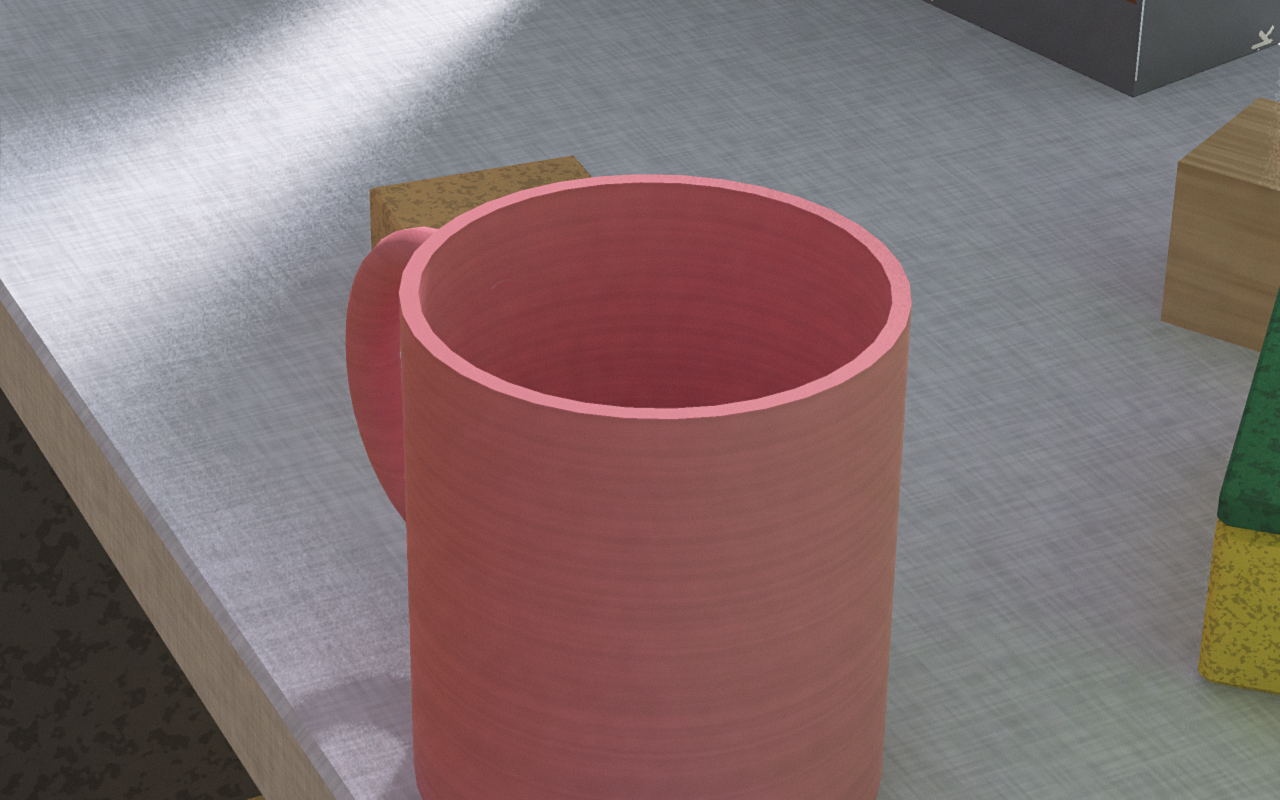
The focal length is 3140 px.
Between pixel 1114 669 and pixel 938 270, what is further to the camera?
pixel 938 270

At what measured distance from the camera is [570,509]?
468mm

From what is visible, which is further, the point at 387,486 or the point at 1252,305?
the point at 1252,305

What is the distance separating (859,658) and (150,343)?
0.714 feet

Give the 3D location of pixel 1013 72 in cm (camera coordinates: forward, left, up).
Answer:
(78.4, -9.3, 8.2)

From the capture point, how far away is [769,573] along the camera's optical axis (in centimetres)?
47.7

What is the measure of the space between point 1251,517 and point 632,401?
10.8 centimetres

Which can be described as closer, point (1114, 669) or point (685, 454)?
point (685, 454)

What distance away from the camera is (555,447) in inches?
18.27

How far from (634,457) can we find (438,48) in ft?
1.15

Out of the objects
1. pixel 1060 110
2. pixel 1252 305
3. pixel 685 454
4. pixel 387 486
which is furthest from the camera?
pixel 1060 110

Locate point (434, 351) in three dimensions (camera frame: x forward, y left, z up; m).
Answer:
(0.474, 0.031, 0.007)

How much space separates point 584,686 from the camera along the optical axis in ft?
1.59

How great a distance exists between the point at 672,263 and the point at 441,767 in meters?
0.09

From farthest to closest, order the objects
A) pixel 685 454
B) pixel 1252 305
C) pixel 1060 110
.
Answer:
pixel 1060 110, pixel 1252 305, pixel 685 454

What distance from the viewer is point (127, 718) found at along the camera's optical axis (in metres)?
1.52

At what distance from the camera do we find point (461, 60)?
2.581 feet

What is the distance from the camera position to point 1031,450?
24.71 inches

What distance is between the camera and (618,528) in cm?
46.8

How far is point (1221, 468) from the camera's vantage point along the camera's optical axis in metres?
0.62

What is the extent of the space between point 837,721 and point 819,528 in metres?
0.04

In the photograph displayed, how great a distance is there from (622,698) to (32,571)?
1.02 meters

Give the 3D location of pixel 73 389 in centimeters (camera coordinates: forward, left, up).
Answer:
(64.5, 11.6, 0.2)
